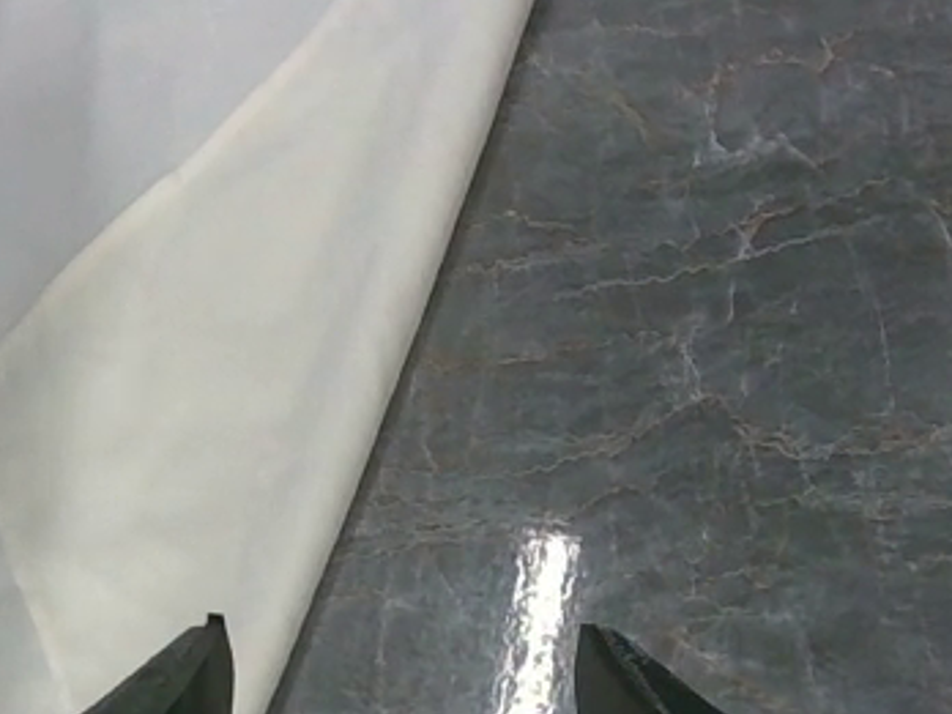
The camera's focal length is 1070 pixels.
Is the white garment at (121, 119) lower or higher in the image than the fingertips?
higher
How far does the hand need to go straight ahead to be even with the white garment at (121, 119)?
approx. 30.9 cm
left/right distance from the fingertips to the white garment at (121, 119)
left by 11.2 cm
